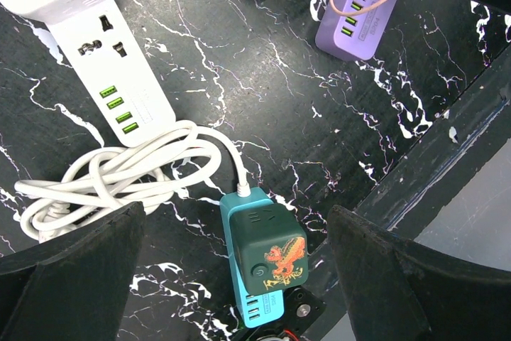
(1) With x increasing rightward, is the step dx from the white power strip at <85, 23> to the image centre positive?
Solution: yes
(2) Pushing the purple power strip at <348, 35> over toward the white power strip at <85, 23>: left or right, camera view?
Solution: left
